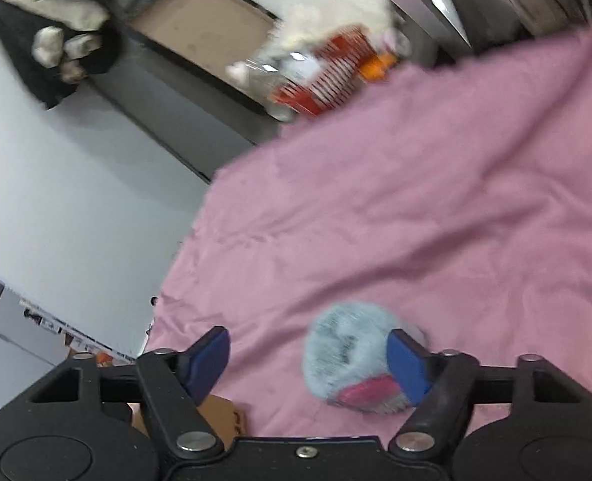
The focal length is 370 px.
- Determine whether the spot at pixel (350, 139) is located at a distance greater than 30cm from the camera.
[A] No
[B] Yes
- B
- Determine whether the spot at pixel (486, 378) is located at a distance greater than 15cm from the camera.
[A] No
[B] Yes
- A
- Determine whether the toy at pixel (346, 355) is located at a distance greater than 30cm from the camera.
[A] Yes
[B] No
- B
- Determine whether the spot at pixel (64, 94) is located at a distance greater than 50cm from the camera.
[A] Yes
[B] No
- A
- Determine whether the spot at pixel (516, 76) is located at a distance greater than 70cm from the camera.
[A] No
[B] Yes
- A
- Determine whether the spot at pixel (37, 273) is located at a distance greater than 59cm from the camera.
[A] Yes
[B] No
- A
